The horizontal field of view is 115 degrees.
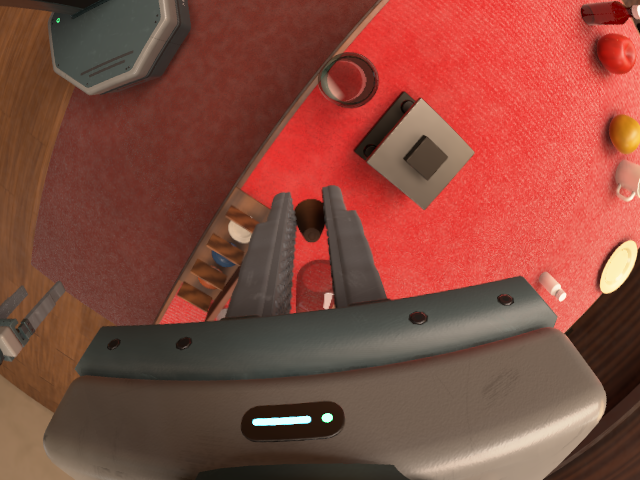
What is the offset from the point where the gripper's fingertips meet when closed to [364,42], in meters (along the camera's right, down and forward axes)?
(0.082, -0.310, 0.257)

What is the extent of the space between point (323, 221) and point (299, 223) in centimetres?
1.5

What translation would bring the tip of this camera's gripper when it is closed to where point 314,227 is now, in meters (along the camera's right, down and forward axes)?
(0.004, 0.015, -0.017)

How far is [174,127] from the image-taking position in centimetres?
121.1

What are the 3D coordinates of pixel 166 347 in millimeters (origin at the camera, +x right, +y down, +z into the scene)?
(-40, 28, 73)

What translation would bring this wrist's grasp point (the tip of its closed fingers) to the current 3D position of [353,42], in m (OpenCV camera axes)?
(0.063, -0.309, 0.257)

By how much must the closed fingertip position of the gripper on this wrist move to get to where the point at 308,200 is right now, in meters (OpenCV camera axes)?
(0.000, -0.004, 0.003)

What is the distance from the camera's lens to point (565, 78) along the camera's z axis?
480mm

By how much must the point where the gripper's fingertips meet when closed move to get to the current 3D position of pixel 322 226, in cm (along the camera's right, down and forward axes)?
(0.9, 1.4, -0.9)

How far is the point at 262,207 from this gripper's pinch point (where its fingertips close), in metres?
0.398

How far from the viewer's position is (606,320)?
1.053m

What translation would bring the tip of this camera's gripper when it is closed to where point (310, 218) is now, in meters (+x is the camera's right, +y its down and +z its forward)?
(0.001, 0.009, -0.012)

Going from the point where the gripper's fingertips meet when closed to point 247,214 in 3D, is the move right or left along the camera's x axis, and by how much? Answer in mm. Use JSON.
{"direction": "left", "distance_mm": 130}

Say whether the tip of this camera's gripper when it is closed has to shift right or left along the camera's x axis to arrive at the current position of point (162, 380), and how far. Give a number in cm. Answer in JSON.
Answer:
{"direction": "left", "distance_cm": 3.0}

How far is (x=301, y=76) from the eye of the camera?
1.151 metres

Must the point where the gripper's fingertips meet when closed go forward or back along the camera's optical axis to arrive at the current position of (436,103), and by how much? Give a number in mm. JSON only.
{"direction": "forward", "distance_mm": 309}

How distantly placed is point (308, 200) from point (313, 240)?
0.032 meters

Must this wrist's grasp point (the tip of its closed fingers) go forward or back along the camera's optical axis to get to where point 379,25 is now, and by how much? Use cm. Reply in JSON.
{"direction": "forward", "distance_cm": 24.3}

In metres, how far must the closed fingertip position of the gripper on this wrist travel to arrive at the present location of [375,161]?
0.289

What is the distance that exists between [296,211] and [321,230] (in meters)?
0.026
